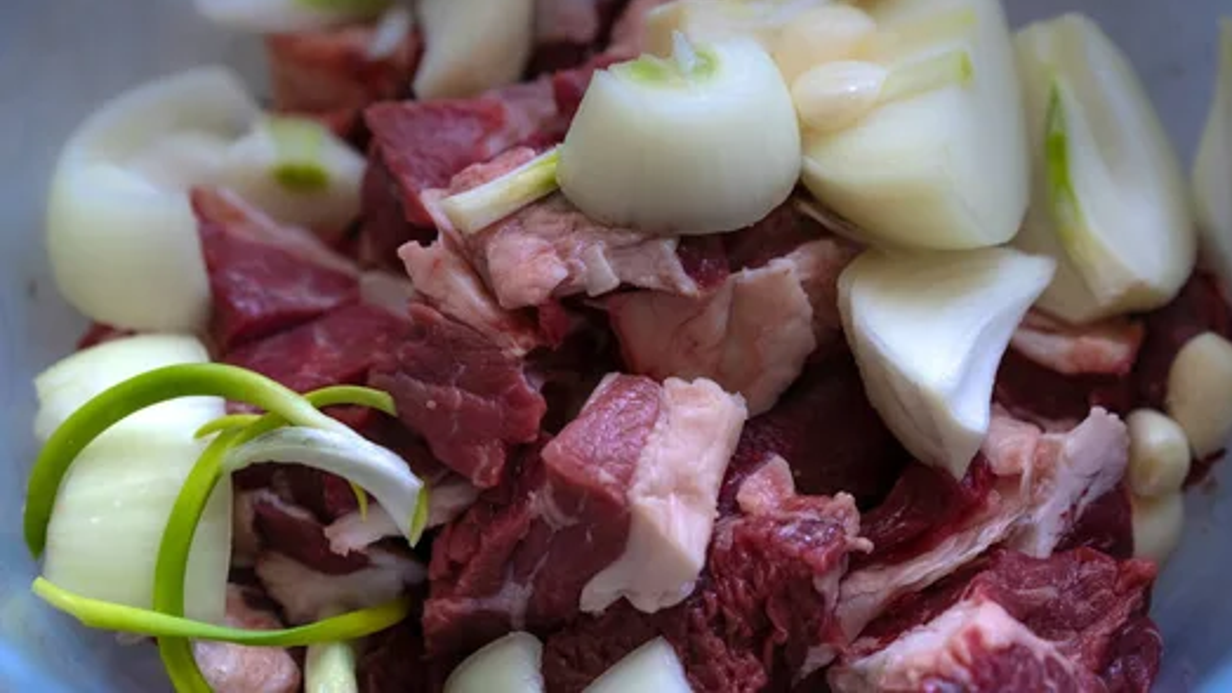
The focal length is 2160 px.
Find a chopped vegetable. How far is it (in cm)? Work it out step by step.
Position in the image: (1101, 177)
Opposite edges: (1063, 17), (1131, 312)
Size in the image = sqrt((1131 - 1063)**2 + (312 - 17)**2) = 303 px
Physical size ~ 5.8 cm
Depth = focal length * physical size / size in the image = 2160 * 5.8 / 303 = 41.3 cm
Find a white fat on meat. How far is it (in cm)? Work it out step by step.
Position in the image: (1007, 510)
Opposite edges: (839, 621), (1124, 427)
Size in the image = sqrt((1124 - 839)**2 + (621 - 427)**2) = 345 px
Physical size ~ 6.2 cm
Depth = focal length * physical size / size in the image = 2160 * 6.2 / 345 = 38.8 cm
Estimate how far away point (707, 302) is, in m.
0.386
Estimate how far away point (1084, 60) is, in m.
0.429
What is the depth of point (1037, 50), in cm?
43.1
